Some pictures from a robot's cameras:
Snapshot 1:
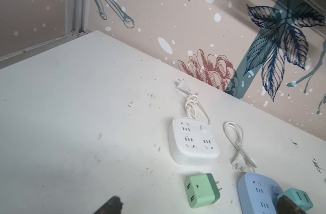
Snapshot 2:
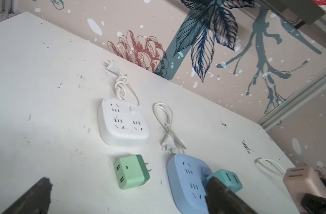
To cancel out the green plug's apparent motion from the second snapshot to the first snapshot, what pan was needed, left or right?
Right

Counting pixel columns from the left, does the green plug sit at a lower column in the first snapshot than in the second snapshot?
No

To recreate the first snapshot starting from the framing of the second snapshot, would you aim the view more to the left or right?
Left

